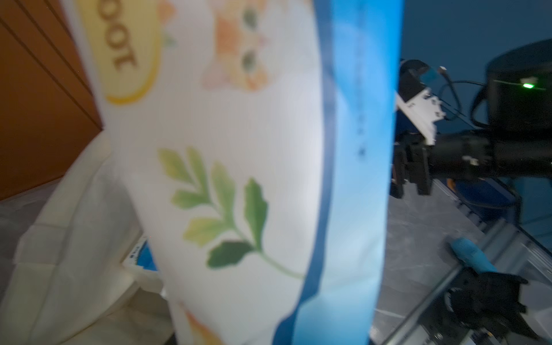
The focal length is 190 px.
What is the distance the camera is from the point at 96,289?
27.0cm

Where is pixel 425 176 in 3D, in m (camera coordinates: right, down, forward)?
(0.208, 0.009, 0.258)

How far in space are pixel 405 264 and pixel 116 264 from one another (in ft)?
2.00

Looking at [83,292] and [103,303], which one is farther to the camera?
[103,303]

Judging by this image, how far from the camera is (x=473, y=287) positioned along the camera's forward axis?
461mm

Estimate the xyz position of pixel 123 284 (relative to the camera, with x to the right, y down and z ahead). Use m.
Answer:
(-0.233, 0.171, 0.305)

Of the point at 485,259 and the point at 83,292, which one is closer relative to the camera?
the point at 83,292

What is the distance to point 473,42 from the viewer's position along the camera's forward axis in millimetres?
512

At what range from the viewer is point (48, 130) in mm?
463

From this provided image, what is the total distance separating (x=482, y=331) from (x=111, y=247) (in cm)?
73.5

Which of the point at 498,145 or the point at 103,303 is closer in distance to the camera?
the point at 498,145

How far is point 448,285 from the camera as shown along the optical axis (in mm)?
470

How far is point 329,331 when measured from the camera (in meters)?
0.07

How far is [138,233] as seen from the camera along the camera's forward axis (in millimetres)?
294

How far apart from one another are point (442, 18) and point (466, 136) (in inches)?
20.25

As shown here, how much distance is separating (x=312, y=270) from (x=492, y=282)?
0.55m

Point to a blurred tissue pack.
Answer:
[238,179]

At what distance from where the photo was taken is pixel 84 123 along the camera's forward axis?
494mm
